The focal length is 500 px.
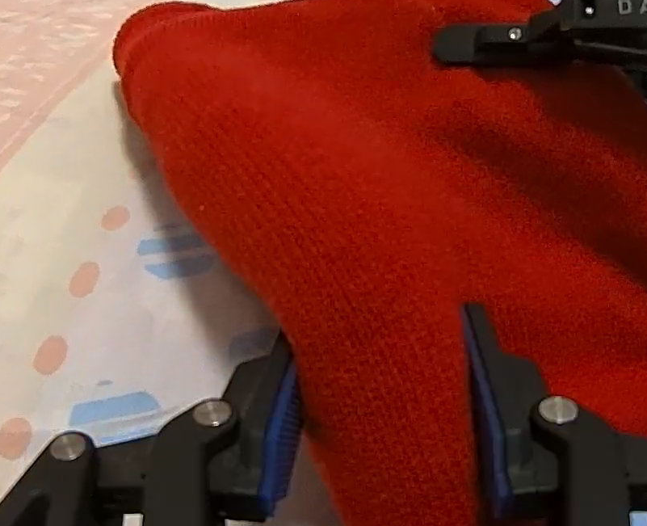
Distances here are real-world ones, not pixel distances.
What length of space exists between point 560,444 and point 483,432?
0.016 m

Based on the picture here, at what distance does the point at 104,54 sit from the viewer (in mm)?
218

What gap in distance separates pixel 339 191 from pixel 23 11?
260mm

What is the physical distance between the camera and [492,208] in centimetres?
13.3

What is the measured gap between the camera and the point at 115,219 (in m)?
0.157

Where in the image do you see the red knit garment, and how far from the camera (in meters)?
[400, 191], 0.114 meters

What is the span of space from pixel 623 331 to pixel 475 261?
0.056 meters

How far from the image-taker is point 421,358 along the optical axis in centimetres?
9.2

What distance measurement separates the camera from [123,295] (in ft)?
0.465

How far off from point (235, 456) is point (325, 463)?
27mm

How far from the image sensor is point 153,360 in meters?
0.132

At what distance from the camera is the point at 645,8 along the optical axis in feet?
0.315

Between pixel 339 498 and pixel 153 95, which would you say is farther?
pixel 153 95

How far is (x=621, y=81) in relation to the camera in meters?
0.130

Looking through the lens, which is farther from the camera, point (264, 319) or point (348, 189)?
point (264, 319)

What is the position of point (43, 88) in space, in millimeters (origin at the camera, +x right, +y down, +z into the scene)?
(-132, -74, 192)

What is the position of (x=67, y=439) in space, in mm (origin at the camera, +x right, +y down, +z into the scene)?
(-45, 32, 74)
